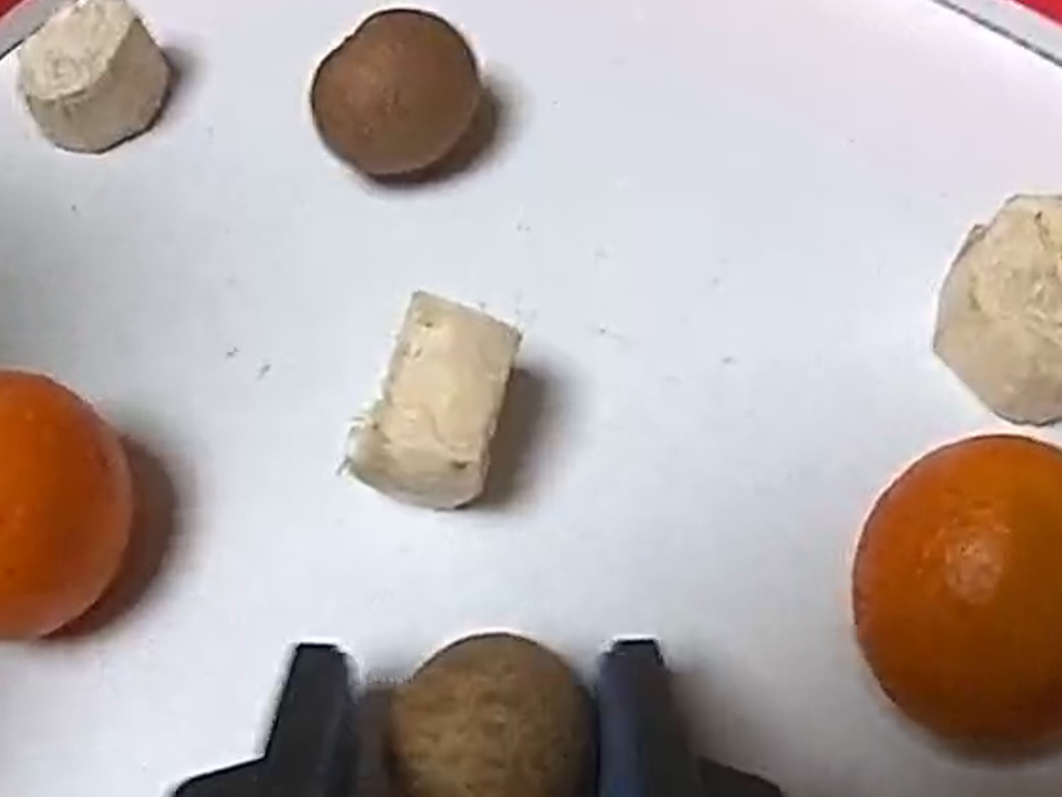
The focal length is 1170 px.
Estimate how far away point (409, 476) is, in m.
0.128
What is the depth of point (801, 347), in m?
0.142
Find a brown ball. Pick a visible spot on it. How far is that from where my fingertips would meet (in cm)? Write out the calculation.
Where the fingertips would meet: pixel (475, 710), depth ~ 12.9 cm
Brown ball: pixel (400, 84), depth ~ 15.3 cm
Forward = object depth - fingertip depth = 15.3 - 12.9 = 2.4 cm
Right of the fingertips ~ -1.0 cm
Down from the fingertips ~ -7.8 cm
Straight-line distance = sqrt(forward**2 + right**2 + down**2) = sqrt(2.4**2 + (-1.0)**2 + (-7.8)**2) = 8.2 cm
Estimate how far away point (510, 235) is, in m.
0.159
